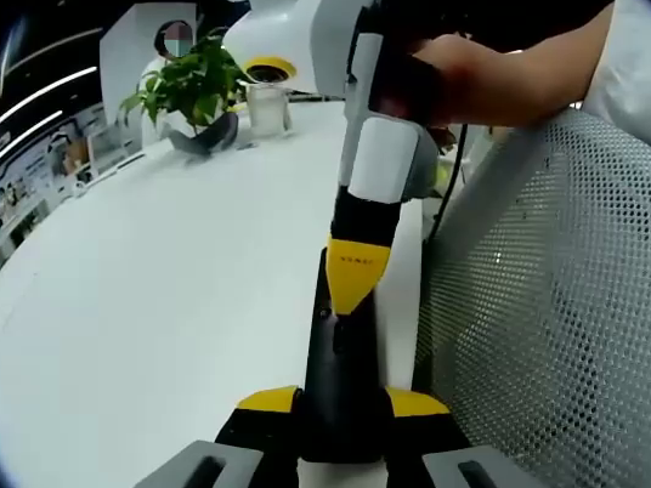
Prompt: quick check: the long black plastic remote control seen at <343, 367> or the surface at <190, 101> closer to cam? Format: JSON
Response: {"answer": "long black plastic remote control seen at <343, 367>"}

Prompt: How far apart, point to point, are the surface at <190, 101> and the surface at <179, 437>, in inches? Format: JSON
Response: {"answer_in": 25.6}

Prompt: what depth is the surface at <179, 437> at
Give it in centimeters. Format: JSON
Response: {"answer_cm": 9.8}

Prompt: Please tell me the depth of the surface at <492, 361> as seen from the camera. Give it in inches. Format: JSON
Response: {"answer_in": 3.8}

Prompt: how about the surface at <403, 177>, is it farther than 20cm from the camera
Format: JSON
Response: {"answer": false}

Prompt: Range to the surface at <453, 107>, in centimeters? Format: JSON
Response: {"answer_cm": 11.0}

